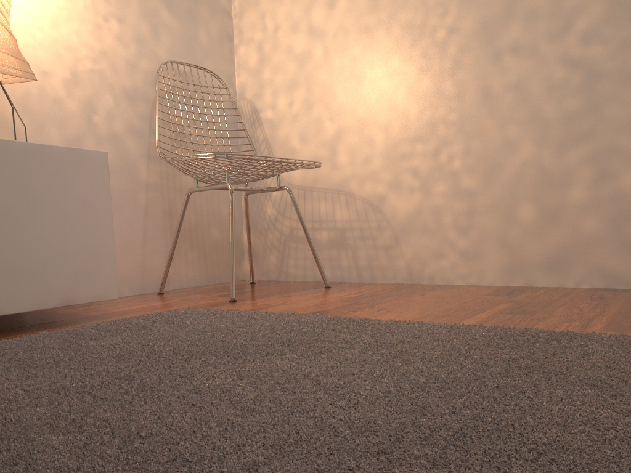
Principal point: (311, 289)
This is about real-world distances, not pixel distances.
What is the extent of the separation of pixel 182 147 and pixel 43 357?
1345mm

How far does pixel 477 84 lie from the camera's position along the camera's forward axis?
1.88 meters

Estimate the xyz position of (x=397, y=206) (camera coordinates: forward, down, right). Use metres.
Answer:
(2.10, -0.32, 0.33)

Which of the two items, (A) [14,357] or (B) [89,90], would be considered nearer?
(A) [14,357]

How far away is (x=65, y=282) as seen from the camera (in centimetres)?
134

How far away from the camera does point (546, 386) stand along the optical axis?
633mm

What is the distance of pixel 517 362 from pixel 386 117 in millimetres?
1532

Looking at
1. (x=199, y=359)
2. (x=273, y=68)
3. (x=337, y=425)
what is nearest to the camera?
(x=337, y=425)

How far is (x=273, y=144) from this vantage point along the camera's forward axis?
2399mm

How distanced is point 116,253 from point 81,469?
1647 mm

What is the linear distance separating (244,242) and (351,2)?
3.62ft

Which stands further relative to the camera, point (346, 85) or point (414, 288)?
point (346, 85)

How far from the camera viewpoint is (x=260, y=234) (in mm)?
2496

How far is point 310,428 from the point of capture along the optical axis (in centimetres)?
53

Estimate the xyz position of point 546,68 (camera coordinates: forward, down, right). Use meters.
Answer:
(1.76, -0.72, 0.76)

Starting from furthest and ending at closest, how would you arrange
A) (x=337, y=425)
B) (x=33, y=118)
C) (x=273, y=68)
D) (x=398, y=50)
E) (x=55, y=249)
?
1. (x=273, y=68)
2. (x=398, y=50)
3. (x=33, y=118)
4. (x=55, y=249)
5. (x=337, y=425)

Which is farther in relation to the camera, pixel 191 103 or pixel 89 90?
pixel 191 103

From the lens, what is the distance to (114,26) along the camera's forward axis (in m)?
1.95

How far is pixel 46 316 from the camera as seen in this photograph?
154 centimetres

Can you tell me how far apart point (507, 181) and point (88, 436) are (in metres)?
1.68

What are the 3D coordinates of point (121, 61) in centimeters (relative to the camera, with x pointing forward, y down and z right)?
(198, -83, -69)

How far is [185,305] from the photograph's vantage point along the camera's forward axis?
5.56 ft

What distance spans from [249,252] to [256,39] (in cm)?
95
